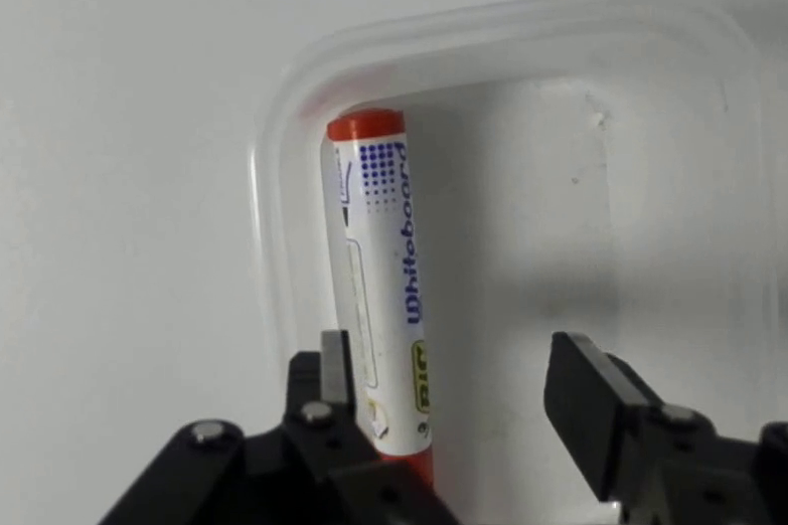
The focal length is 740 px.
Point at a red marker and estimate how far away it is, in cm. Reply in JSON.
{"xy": [385, 272], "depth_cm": 20.1}
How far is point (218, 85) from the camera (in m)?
0.205
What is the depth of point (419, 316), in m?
0.207
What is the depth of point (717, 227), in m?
0.216
